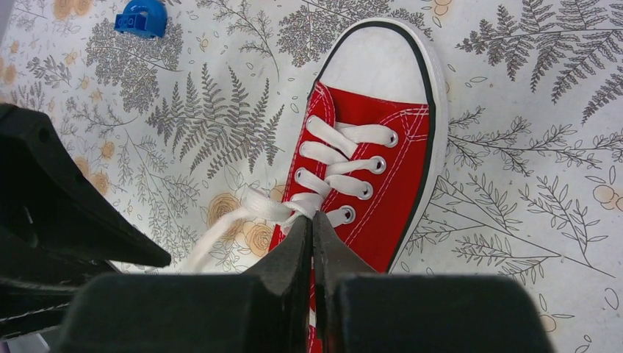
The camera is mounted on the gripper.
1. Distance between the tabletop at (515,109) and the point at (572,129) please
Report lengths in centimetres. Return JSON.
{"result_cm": 3.0}
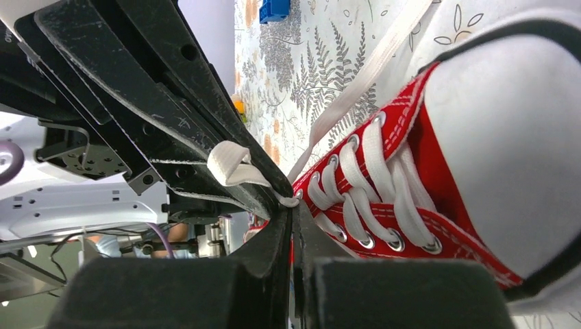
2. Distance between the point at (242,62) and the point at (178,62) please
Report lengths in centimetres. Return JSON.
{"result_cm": 42.5}
